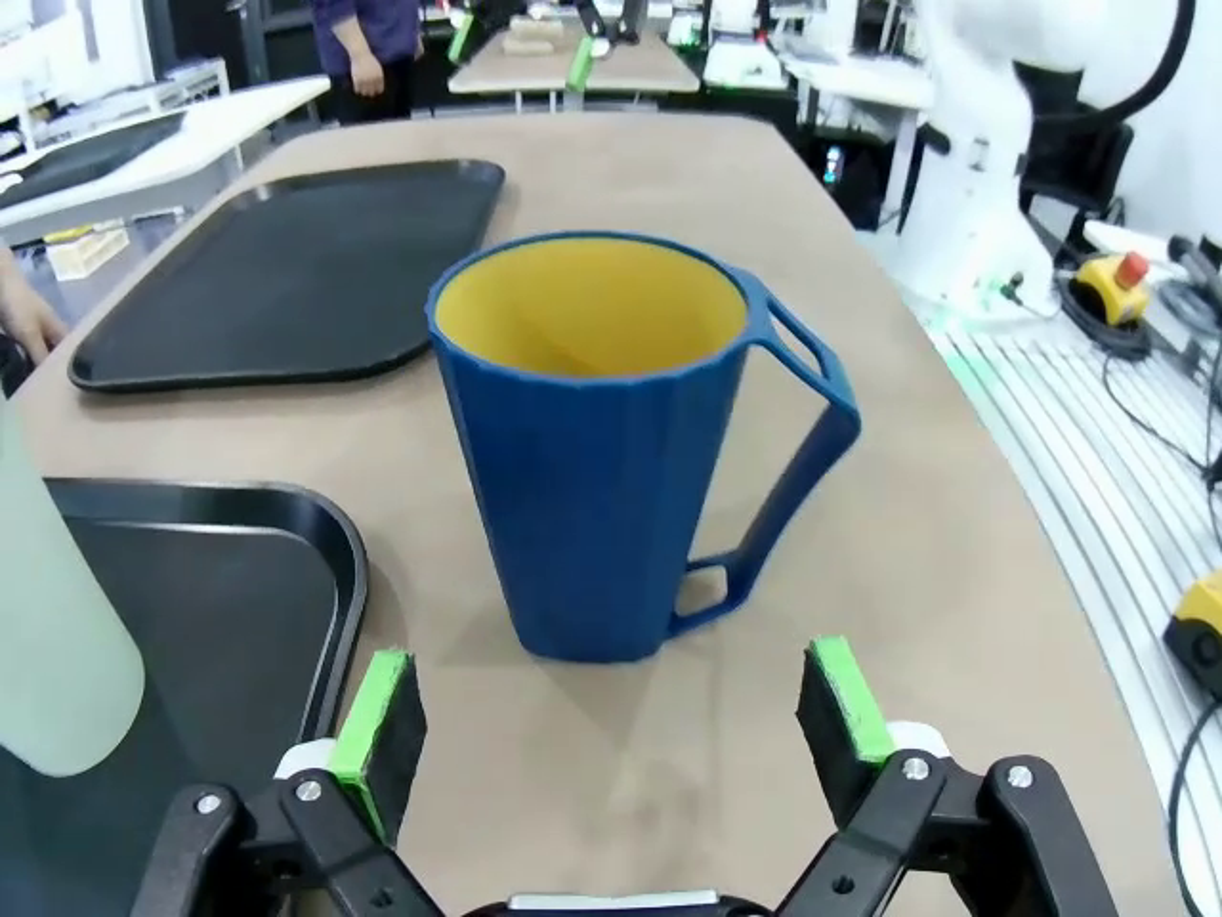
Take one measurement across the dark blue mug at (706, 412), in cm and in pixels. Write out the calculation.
Actual size ≈ 9.9 cm
Edge pixels: (470, 480), (845, 373)
Size in pixels = √((845 - 470)² + (480 - 373)²) = 390 px
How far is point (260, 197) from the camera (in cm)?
55.9
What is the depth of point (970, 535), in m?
0.263
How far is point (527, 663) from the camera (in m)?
0.221
